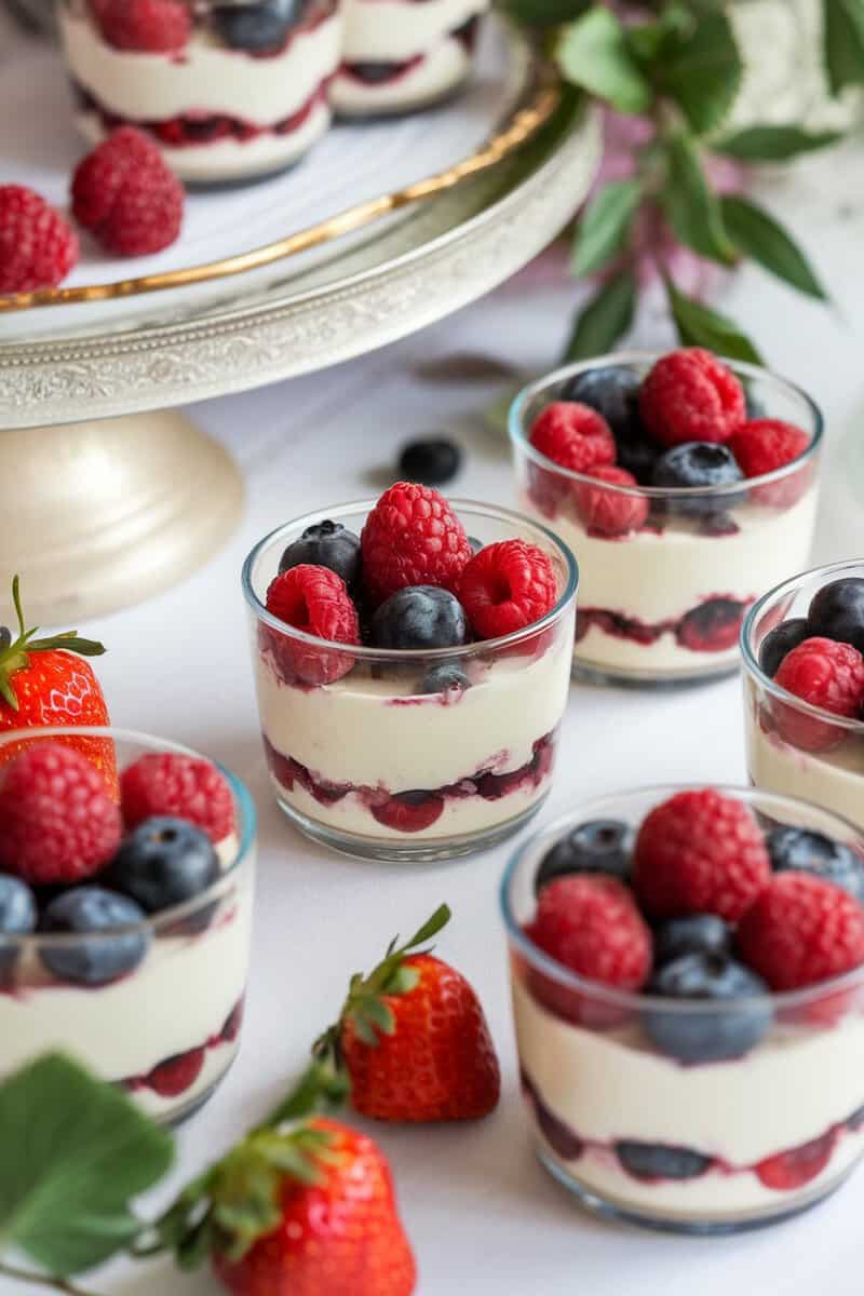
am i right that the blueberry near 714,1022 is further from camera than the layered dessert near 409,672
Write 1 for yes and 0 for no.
0

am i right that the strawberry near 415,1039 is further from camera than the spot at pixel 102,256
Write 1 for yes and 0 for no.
0

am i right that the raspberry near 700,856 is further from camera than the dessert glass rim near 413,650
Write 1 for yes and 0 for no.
0

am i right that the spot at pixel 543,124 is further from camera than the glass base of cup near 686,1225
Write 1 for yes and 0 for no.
1

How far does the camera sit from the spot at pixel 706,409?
23.2 inches

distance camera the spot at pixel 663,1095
16.5 inches

